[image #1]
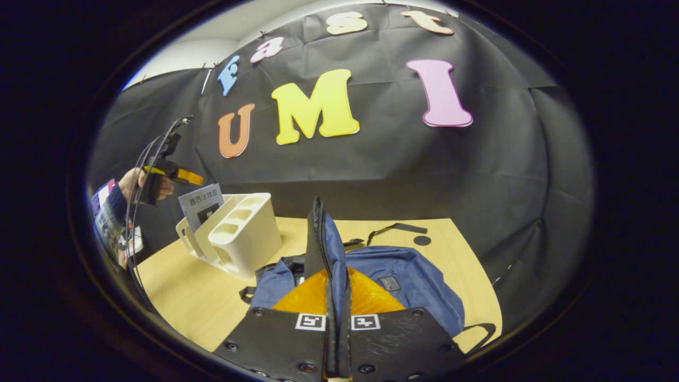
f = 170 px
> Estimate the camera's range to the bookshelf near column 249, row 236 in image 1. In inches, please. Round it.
15
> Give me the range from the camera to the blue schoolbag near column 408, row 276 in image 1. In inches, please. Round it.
12
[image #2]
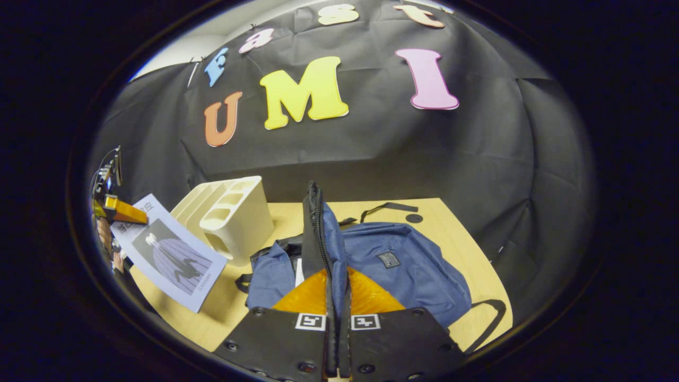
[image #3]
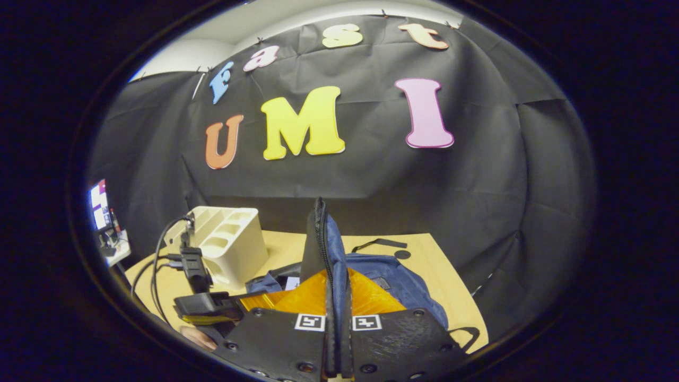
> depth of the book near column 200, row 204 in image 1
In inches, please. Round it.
17
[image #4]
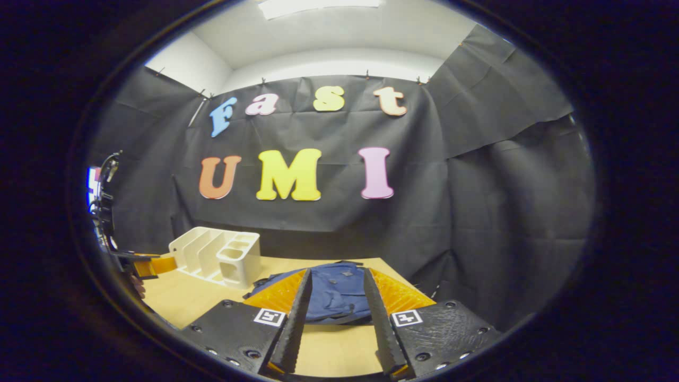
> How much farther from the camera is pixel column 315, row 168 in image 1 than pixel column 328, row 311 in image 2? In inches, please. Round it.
21
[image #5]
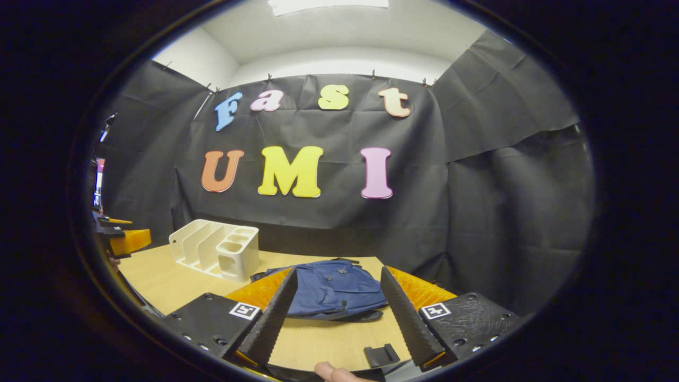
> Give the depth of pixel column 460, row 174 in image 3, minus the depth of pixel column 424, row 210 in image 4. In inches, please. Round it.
-13
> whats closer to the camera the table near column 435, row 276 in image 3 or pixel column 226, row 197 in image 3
table near column 435, row 276 in image 3
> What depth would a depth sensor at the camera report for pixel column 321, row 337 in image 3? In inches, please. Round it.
2
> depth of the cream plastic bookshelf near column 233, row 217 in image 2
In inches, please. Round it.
13
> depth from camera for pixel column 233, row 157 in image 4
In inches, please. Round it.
35
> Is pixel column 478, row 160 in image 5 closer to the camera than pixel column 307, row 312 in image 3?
no
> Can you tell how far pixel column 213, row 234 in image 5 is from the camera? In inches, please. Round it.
22
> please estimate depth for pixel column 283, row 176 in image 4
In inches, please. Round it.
34
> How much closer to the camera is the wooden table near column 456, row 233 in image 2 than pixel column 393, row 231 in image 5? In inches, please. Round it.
19
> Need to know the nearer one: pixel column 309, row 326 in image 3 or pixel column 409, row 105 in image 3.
pixel column 309, row 326 in image 3
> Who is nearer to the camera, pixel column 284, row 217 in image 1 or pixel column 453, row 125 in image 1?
pixel column 453, row 125 in image 1
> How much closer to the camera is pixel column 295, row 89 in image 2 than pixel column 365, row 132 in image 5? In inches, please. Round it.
16
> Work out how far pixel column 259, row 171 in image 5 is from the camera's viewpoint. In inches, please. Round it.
35
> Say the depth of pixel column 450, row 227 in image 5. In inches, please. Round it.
29
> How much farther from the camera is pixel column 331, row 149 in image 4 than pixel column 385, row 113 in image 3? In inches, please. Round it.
16
